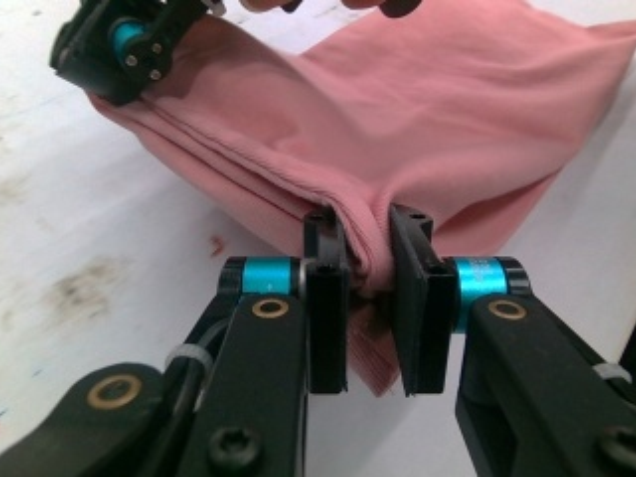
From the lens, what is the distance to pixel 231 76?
15.7cm

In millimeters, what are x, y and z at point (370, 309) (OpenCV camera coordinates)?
(13, 17, 103)

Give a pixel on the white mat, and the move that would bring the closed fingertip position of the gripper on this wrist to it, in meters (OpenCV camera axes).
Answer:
(32, 199), offset (-0.144, -0.025, 0.088)

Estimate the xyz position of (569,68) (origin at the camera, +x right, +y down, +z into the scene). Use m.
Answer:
(0.147, -0.100, 0.248)

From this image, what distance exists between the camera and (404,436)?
0.14 meters

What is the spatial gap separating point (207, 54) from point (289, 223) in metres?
0.08

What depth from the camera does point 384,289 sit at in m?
0.10

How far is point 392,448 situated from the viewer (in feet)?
0.45

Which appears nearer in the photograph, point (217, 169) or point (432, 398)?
point (217, 169)

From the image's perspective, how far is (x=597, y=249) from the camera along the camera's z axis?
7.46 inches

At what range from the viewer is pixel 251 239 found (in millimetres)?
189

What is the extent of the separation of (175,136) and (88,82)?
40 mm

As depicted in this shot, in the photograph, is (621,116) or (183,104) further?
(621,116)

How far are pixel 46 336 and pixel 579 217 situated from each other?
23.2 centimetres

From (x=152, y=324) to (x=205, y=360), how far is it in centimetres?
10.7

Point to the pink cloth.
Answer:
[422,120]

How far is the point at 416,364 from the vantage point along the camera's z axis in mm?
81

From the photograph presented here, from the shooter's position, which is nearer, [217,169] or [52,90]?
[217,169]

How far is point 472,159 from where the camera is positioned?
18.8cm
